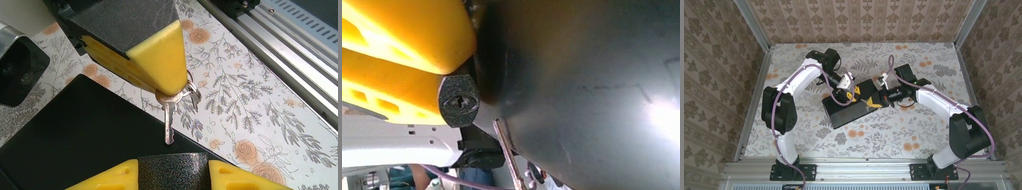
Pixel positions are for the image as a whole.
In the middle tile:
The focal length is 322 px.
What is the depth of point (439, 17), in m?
0.086
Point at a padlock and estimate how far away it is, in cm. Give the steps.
Pixel: (452, 88)
Edges: (437, 100), (479, 100)
Span in the image = 479 - 437 = 42 px
Actual span ~ 1.3 cm
Depth = focal length * actual span / span in the image = 322 * 1.3 / 42 = 10.0 cm
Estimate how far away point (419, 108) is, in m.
0.114
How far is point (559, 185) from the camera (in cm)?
47.9
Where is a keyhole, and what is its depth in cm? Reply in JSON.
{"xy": [461, 101], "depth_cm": 10.1}
